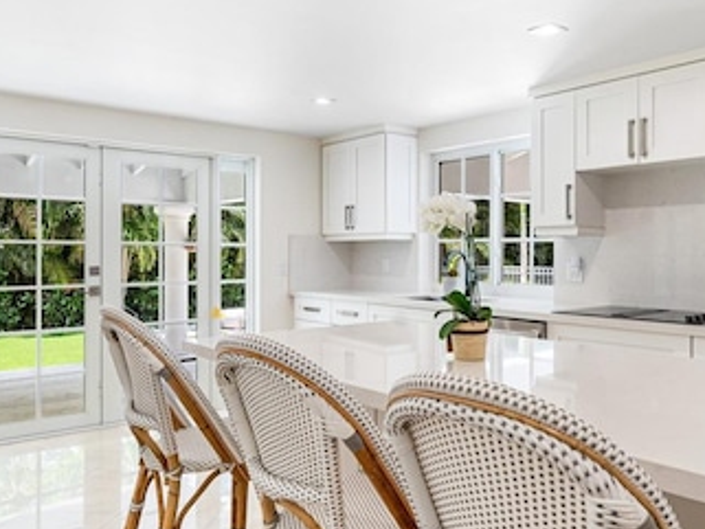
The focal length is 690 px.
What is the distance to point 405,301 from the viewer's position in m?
4.63

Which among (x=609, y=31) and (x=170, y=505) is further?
(x=609, y=31)

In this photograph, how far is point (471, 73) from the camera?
12.0ft

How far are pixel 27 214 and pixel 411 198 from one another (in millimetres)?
2618

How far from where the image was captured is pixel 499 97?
4226 mm

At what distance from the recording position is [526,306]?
425 centimetres

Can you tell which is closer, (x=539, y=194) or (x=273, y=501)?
(x=273, y=501)

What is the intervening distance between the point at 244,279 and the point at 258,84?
1.92m

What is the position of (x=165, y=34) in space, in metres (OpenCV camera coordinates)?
(-0.81, -1.02, 3.10)

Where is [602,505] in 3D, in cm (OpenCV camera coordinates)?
(29, 28, 80)

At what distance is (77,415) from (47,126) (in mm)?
1889

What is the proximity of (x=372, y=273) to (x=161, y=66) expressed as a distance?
2674 millimetres

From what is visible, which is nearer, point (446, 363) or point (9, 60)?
point (446, 363)

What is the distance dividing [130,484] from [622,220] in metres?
3.02

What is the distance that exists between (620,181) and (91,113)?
132 inches

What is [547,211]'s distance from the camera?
12.8 feet

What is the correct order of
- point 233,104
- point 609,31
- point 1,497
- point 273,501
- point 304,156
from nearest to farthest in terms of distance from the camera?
point 273,501 < point 609,31 < point 1,497 < point 233,104 < point 304,156

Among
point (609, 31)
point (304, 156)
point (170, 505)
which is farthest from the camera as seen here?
point (304, 156)

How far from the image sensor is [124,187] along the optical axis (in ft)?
16.0

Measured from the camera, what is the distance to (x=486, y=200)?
4901 millimetres

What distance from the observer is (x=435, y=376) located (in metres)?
0.91

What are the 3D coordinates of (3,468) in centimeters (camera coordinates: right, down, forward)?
(-191, 112, 397)

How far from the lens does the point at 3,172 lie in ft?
14.6
